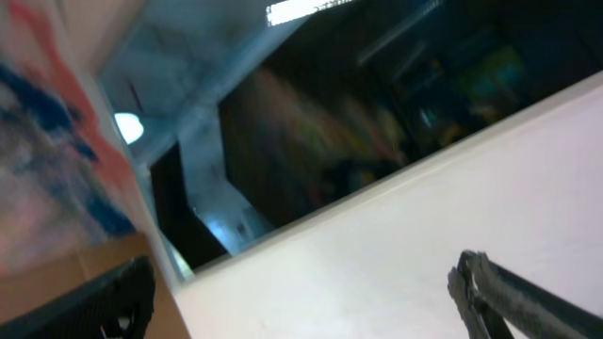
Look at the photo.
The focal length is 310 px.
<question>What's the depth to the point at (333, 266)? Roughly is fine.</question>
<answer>73 centimetres</answer>
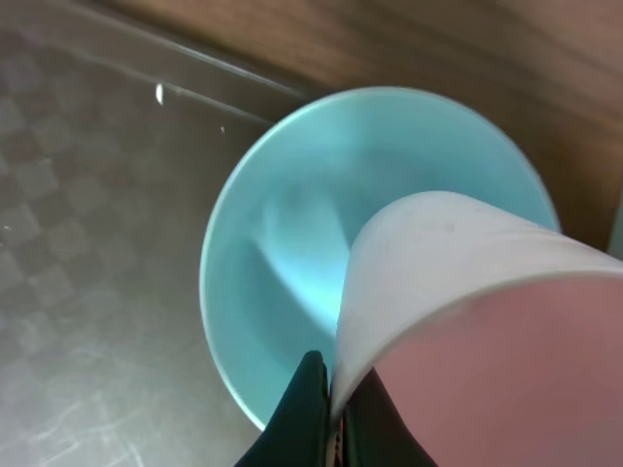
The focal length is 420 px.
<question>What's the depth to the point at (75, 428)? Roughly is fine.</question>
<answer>16 centimetres</answer>
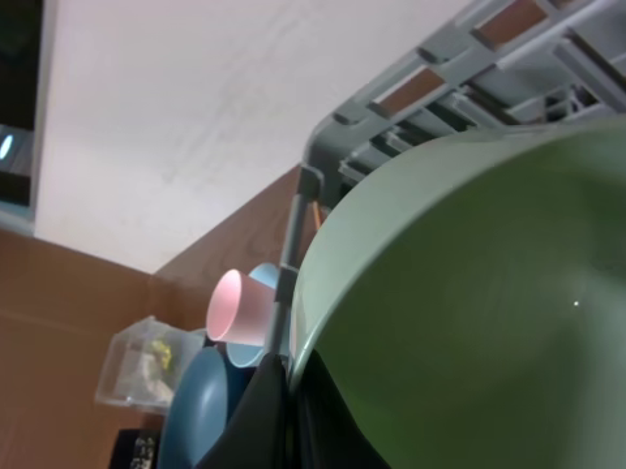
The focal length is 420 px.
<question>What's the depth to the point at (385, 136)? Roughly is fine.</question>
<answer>37 centimetres</answer>
